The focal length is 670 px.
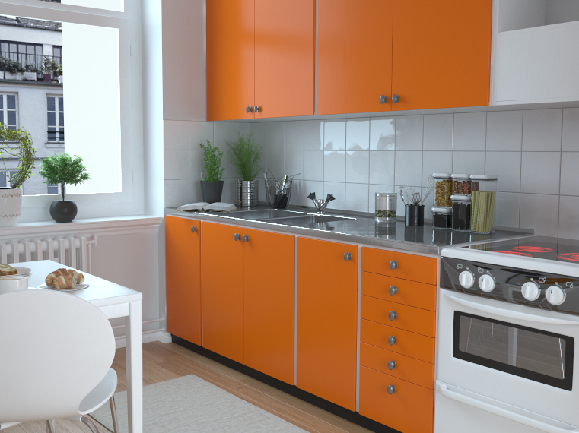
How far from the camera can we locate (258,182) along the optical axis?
442cm

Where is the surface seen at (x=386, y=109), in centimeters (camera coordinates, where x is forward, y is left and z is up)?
(317, -45, 50)

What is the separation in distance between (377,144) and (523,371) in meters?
1.68

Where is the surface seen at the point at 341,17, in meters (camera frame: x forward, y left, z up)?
(3.36, -0.26, 0.99)

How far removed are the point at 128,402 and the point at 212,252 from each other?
1671mm

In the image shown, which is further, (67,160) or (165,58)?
(165,58)

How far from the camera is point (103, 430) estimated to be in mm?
2959

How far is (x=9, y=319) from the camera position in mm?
1761

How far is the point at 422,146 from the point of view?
3472 mm

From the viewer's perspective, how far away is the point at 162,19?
411 centimetres

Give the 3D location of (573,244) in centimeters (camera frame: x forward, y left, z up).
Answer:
(268, -112, -11)

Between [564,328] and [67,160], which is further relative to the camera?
[67,160]

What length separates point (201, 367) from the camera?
3821 mm

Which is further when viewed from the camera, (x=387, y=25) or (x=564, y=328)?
(x=387, y=25)

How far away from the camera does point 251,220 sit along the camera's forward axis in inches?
138

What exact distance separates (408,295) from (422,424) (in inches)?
20.2

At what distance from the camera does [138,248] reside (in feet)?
13.9

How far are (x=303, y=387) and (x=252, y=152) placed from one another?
1.59 m

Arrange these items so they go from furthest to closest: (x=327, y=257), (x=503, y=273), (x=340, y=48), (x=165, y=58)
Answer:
(x=165, y=58)
(x=340, y=48)
(x=327, y=257)
(x=503, y=273)

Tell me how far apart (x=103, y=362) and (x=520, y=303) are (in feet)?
4.54

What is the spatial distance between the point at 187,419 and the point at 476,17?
2151 mm

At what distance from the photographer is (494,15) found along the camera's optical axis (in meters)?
2.71

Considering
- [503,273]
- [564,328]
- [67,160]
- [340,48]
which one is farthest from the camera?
[67,160]
